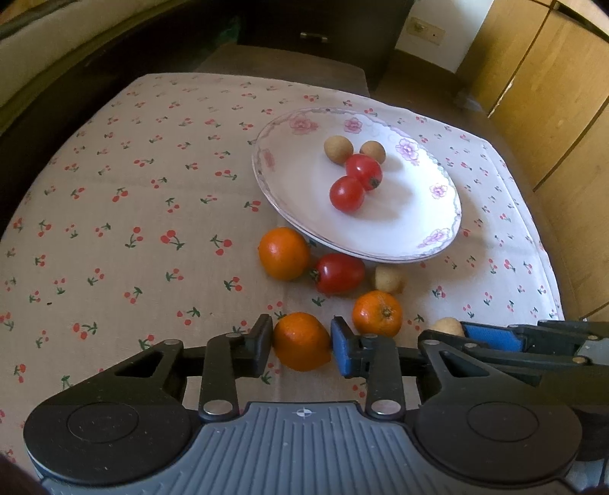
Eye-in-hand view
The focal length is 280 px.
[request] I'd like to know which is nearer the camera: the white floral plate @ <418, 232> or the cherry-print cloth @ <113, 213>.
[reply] the cherry-print cloth
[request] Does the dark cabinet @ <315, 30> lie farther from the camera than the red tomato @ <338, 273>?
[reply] yes
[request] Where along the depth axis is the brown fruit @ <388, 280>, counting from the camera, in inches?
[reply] 7.3 inches
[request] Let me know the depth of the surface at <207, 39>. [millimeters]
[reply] 561 millimeters
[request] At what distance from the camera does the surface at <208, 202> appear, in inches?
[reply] 8.3 inches
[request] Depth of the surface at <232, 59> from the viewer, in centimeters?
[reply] 37.4 centimeters
